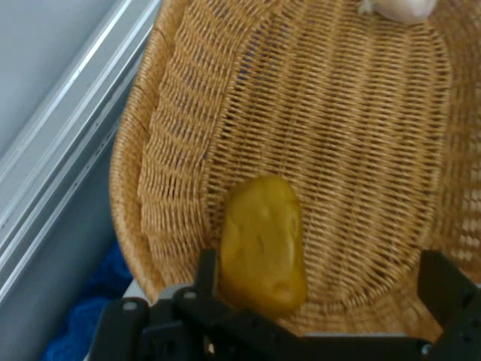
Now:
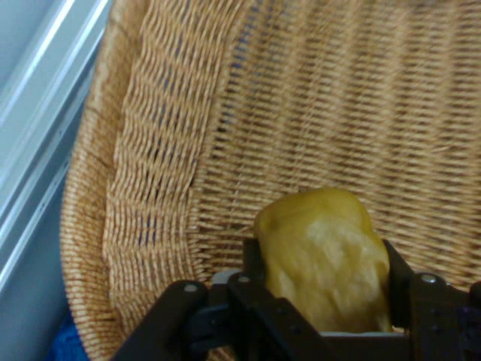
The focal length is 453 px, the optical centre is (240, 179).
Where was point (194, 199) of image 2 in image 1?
[206, 167]
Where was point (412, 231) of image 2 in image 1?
[370, 197]
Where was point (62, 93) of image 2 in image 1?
[100, 94]
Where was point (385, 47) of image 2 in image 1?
[355, 62]
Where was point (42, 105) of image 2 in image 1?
[83, 103]
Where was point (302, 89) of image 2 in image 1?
[292, 91]
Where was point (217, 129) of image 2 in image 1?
[226, 117]
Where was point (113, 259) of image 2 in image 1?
[144, 199]
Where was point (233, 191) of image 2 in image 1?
[236, 163]
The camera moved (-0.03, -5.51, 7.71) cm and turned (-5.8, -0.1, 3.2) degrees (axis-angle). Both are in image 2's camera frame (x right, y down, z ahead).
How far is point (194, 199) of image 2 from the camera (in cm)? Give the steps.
In image 1: (206, 167)
Lens distortion: small
Corrected for the turn = (206, 167) rotated by (5.8, 0.1, -3.2) degrees = (205, 123)
Parallax in y = 123 − 199 = -76 px
Pixels from centre = 123 − 179 = -56 px
Depth = (focal length × move down − pixels from centre × move ahead) / parallax = (453 × (-5.51) − (-56) × 7.71) / (-76) = (-2496.03 − (-431.76)) / (-76) = -2064.27 / (-76) = 27.2 cm
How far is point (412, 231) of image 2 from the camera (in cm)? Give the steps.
In image 1: (370, 197)
Lens distortion: small
Corrected for the turn = (370, 197) rotated by (5.8, 0.1, -3.2) degrees = (371, 144)
Parallax in y = 144 − 231 = -87 px
Pixels from centre = 144 − 179 = -35 px
Depth = (focal length × move down − pixels from centre × move ahead) / parallax = (453 × (-5.51) − (-35) × 7.71) / (-87) = (-2496.03 − (-269.85)) / (-87) = -2226.18 / (-87) = 25.6 cm
